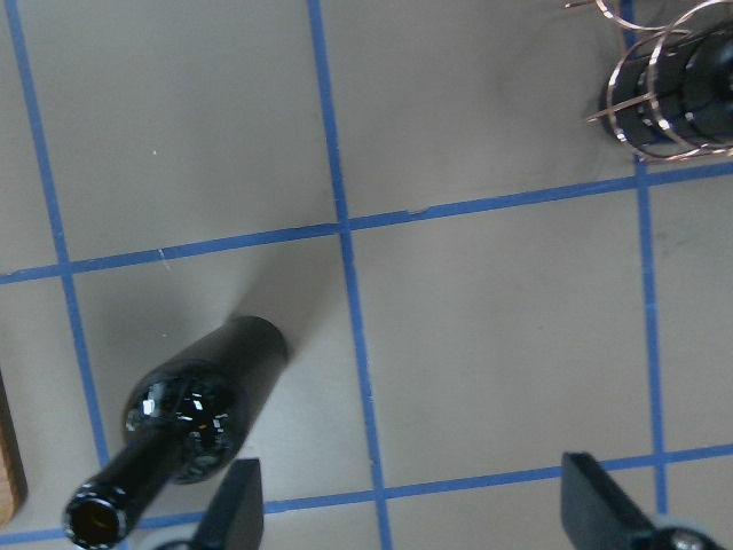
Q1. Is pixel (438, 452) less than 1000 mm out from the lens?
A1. yes

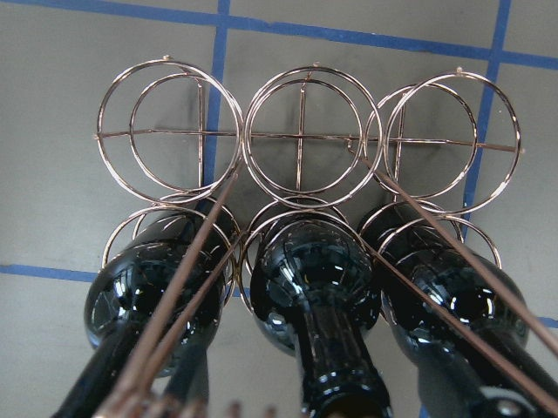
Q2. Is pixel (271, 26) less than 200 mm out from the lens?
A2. no

